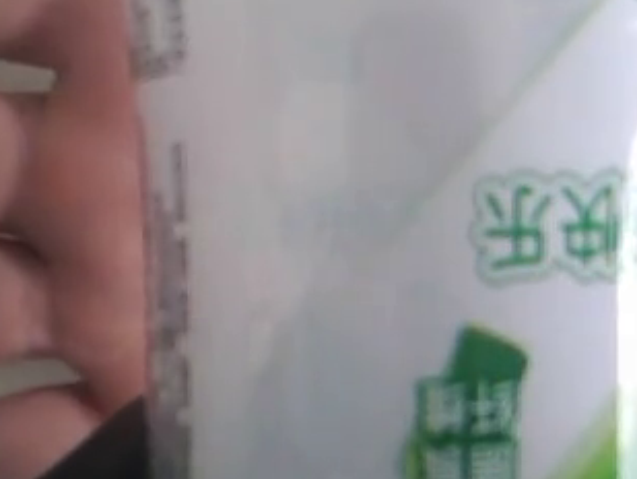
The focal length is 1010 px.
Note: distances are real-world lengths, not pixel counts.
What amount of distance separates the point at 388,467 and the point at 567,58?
1.30 inches

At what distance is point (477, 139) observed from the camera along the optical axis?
0.243 ft

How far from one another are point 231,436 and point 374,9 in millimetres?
35

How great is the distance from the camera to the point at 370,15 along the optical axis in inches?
2.96

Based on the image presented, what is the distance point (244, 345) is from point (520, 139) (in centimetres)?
2.7

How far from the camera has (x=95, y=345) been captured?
146 mm

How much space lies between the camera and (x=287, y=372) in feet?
0.257

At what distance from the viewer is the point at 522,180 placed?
74mm

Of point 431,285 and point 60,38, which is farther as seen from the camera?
point 60,38

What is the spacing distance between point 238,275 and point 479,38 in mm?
26

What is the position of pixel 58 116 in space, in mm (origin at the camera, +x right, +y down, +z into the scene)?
(-34, -16, 138)

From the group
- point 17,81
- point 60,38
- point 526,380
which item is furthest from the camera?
point 17,81

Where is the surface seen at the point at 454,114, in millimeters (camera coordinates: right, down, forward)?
(10, -9, 74)

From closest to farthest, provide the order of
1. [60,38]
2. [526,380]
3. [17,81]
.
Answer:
[526,380]
[60,38]
[17,81]

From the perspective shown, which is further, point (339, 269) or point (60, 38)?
point (60, 38)

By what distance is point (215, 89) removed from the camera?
81 mm

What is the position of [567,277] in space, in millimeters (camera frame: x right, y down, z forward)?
(19, 3, 75)

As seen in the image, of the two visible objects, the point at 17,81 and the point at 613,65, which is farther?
the point at 17,81

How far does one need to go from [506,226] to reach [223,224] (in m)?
0.022

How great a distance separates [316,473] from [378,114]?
0.027m

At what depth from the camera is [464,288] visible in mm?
74

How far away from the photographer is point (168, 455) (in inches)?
3.49

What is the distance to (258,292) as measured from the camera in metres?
0.080
